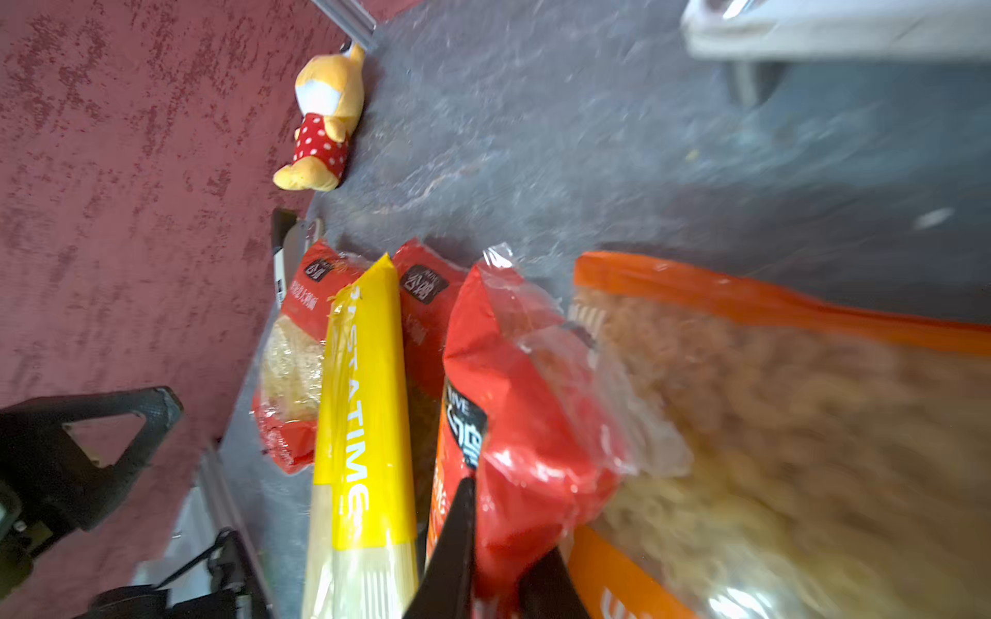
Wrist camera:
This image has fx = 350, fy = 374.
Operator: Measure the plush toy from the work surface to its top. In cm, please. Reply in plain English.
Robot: I'd say 8.0 centimetres.
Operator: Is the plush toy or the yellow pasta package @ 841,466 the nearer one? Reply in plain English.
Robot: The yellow pasta package is closest.
